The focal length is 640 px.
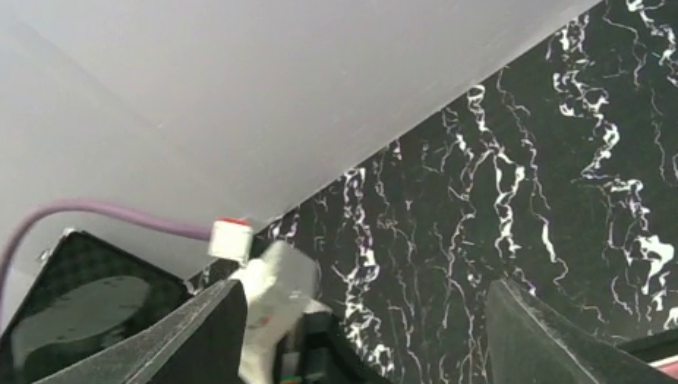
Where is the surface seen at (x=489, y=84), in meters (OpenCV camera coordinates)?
(0.197, -0.140, 0.820)

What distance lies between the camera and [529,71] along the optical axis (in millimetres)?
779

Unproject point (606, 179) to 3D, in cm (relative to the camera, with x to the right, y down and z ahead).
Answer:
(26.6, -1.2, 61.5)

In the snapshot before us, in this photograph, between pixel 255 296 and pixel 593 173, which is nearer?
pixel 255 296

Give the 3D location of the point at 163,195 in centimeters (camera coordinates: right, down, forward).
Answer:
(-26.8, 0.6, 98.7)

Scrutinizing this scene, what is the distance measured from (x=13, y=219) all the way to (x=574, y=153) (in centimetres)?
84.3

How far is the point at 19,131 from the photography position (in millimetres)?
899

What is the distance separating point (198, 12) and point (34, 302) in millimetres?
485

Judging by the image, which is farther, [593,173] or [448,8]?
[448,8]

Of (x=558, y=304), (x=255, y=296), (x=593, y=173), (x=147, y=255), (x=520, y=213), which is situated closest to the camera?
(x=255, y=296)

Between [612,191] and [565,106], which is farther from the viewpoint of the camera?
[565,106]

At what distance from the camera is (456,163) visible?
78.6 cm

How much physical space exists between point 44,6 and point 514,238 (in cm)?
60.8

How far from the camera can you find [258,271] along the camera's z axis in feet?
0.99

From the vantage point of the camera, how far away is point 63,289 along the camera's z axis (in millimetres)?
944

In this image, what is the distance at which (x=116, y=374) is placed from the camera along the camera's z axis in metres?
0.09

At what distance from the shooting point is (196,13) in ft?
2.56

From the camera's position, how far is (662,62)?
2.107 feet

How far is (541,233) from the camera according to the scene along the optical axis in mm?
637

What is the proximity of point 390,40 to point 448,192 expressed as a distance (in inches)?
8.18

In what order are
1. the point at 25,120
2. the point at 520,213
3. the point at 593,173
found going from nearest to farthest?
the point at 593,173 → the point at 520,213 → the point at 25,120

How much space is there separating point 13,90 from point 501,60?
2.098ft

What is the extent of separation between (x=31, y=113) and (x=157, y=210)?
0.748ft
